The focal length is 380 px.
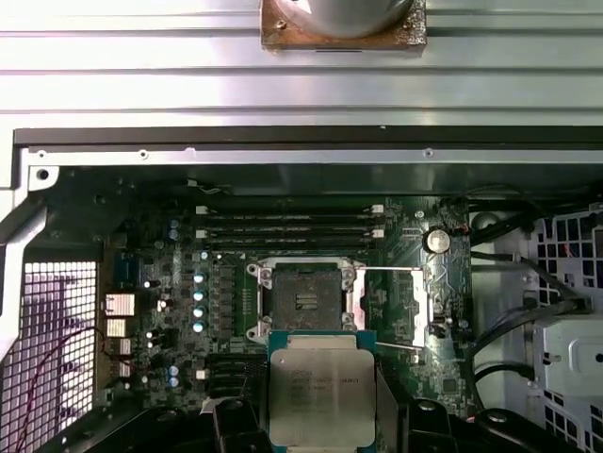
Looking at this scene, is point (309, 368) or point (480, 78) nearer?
point (309, 368)

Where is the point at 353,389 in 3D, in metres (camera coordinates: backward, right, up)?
(-0.148, 0.022, -0.063)

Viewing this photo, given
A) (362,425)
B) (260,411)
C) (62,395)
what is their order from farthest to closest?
(62,395) → (362,425) → (260,411)

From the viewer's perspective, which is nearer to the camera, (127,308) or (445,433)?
(445,433)

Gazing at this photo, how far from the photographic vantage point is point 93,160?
0.588 feet

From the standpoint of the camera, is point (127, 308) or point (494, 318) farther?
point (494, 318)

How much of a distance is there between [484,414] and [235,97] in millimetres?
325

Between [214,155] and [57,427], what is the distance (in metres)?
0.209

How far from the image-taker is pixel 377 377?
14.5 cm

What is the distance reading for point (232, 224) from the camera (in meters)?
0.325

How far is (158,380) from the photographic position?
12.43 inches

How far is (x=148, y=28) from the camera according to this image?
35.6 cm

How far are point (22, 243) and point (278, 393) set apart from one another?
153mm

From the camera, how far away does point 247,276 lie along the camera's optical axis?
323 mm

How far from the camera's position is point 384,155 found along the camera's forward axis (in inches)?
7.04

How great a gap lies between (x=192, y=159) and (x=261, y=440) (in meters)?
0.130

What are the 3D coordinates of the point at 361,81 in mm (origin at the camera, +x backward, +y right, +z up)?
(-356, 59, 142)

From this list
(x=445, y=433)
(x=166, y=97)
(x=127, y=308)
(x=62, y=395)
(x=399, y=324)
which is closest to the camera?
(x=445, y=433)

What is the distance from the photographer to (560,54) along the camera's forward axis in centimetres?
35.2

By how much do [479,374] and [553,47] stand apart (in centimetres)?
31.3

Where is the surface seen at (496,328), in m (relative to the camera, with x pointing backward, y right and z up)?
(-0.277, 0.146, -0.073)

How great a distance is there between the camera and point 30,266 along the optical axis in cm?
21.7

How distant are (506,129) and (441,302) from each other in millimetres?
183
